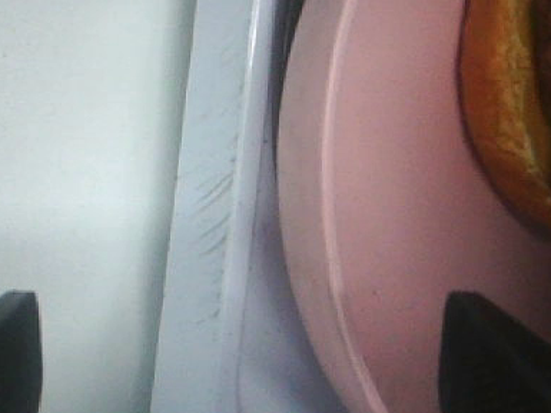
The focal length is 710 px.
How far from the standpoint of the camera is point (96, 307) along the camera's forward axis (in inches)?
8.43

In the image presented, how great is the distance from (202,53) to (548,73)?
0.095 metres

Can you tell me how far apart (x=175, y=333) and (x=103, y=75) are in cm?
7.7

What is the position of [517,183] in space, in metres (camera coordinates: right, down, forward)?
(0.073, -0.007, 0.221)

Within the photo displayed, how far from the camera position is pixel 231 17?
18.4 cm

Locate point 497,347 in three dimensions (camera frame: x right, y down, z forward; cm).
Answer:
(3.1, 2.0, 10.3)

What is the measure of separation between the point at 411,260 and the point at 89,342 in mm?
100

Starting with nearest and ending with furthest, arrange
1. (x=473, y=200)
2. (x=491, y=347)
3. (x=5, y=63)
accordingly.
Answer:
(x=491, y=347) → (x=5, y=63) → (x=473, y=200)

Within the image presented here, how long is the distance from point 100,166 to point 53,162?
0.015 metres

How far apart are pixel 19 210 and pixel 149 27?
0.067m

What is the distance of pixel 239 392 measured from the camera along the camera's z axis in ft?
0.638

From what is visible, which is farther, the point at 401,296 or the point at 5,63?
the point at 401,296

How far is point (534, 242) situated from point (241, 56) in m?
0.138

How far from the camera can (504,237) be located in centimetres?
25.0

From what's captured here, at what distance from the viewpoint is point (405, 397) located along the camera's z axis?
214 mm

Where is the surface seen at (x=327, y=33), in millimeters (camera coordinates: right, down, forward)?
(11, -36, 148)

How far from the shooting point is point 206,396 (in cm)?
18.5

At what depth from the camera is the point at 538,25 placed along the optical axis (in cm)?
19.7

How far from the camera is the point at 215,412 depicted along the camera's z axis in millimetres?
184

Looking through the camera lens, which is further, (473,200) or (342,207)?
(473,200)

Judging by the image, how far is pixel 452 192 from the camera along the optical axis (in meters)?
0.230

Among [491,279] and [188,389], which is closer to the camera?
[188,389]

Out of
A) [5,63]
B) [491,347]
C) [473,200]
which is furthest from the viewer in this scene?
[473,200]
